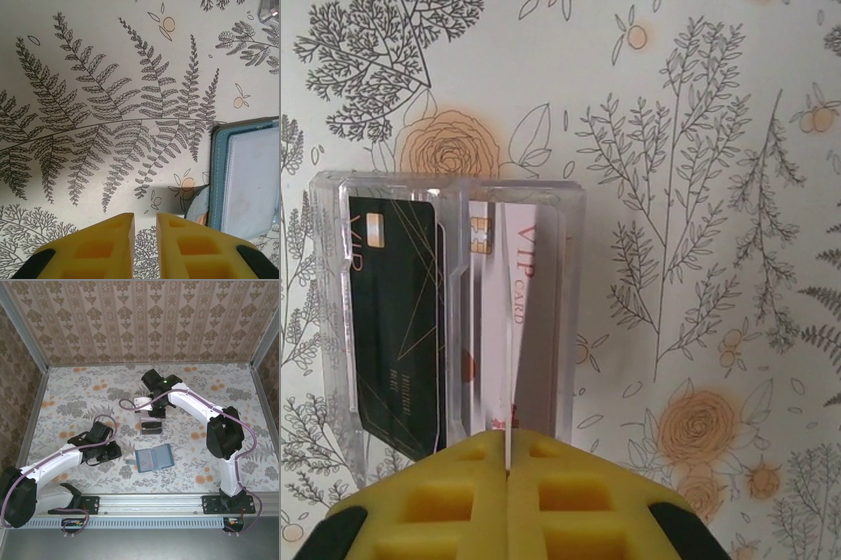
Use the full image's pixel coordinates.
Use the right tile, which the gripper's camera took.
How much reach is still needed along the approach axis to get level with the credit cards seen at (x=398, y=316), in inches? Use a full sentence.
Projected onto the approach axis, the distance from the fingertips to the credit cards seen at (x=398, y=316) comes to 2.4 inches.
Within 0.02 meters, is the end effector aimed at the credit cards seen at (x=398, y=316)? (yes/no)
No
